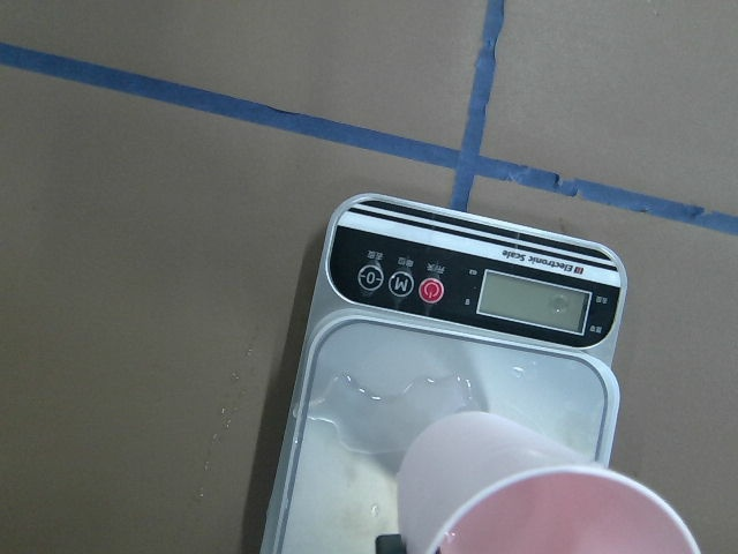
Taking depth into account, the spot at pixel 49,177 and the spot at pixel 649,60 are 12.1 inches apart.
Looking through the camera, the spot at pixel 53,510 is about 10.0 inches away.
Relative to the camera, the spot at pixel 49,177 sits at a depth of 9.9 inches.
